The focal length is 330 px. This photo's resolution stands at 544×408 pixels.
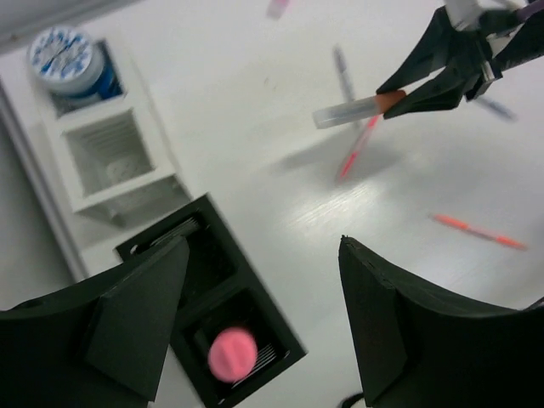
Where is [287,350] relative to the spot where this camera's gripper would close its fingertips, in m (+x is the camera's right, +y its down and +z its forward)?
(0.019, 0.120, 0.166)

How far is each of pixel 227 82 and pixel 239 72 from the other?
0.02m

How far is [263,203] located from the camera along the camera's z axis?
475 mm

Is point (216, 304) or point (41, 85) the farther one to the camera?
point (41, 85)

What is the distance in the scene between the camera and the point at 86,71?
12.77 inches

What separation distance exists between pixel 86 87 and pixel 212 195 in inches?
7.97

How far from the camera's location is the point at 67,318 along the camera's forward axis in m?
0.07

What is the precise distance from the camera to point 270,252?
462mm

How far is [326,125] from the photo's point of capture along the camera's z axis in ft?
1.28

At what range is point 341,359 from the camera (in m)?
0.44

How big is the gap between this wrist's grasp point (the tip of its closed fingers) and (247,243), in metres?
0.32

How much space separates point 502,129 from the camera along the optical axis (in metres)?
0.52

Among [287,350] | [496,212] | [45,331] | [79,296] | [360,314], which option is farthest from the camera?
[496,212]

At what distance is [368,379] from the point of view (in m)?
0.11

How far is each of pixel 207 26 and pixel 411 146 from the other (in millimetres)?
371

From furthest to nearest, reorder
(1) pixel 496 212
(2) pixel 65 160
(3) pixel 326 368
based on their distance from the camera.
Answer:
(1) pixel 496 212, (3) pixel 326 368, (2) pixel 65 160

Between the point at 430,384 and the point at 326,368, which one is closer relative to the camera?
the point at 430,384

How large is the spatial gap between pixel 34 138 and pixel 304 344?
478mm

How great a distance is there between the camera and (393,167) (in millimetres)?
498

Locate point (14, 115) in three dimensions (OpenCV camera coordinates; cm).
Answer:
(-38.6, -13.2, 48.8)

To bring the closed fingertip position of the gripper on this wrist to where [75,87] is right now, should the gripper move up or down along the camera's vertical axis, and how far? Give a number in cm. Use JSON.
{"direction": "up", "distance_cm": 13.5}

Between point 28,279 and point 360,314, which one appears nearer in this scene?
point 360,314

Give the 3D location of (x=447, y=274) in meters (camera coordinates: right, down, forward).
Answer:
(0.246, 0.099, 0.471)

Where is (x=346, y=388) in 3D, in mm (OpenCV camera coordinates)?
(93, 241, 432)

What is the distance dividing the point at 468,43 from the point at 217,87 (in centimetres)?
33.8

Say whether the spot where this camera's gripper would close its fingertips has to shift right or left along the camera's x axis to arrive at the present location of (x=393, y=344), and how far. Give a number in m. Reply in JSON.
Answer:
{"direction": "right", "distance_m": 0.037}

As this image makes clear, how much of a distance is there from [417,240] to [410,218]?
0.03m
